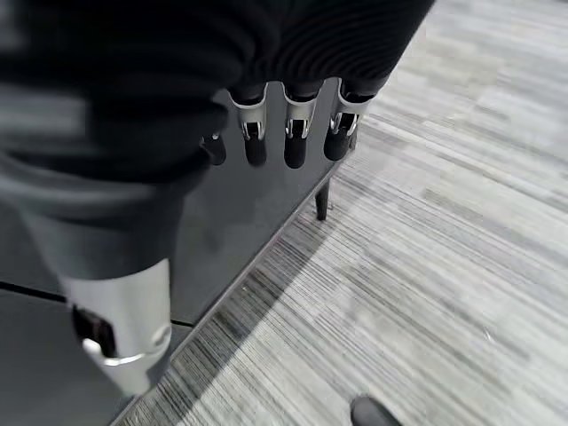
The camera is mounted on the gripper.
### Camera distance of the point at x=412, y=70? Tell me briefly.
Relative to the camera, the point at x=412, y=70 sits at a depth of 0.897 m.

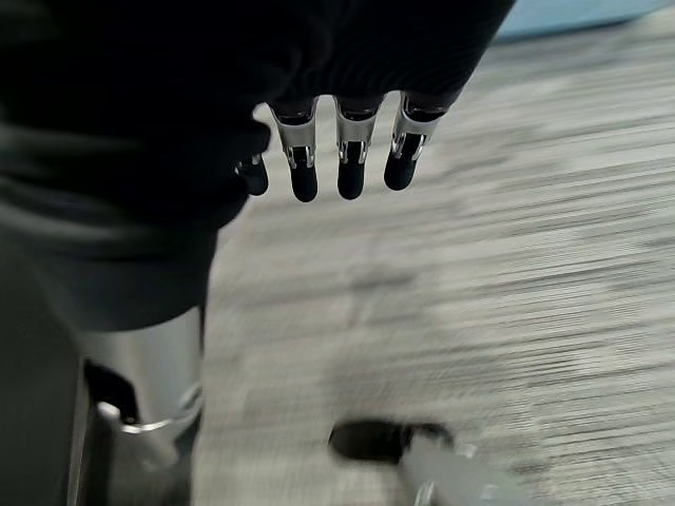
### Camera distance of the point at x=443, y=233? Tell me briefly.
Relative to the camera, the point at x=443, y=233 sits at a depth of 0.642 m.

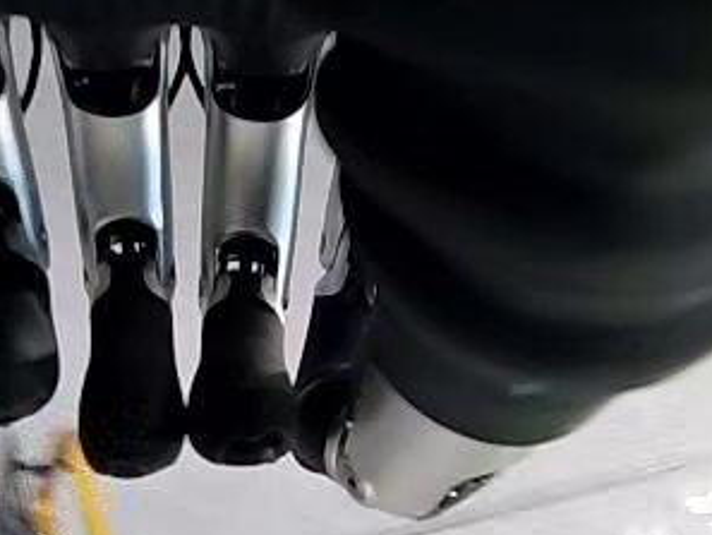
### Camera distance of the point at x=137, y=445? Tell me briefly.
Relative to the camera, the point at x=137, y=445 sits at a depth of 0.120 m.

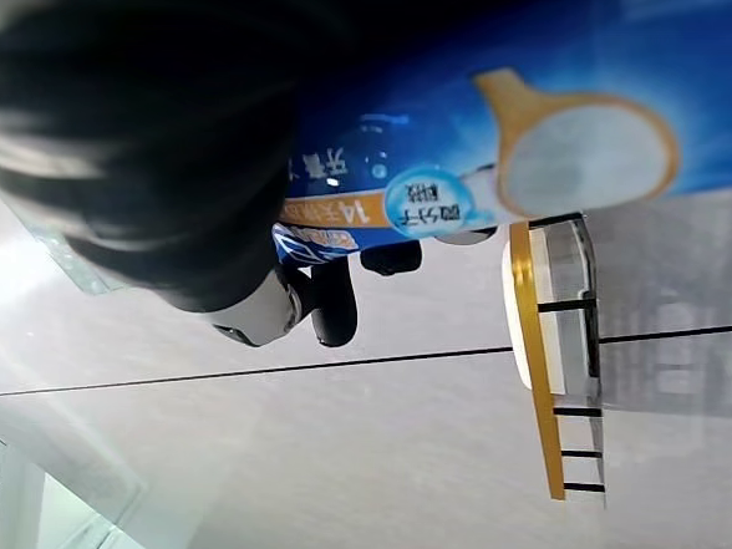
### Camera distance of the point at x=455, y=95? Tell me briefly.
Relative to the camera, the point at x=455, y=95 sits at a depth of 0.063 m.

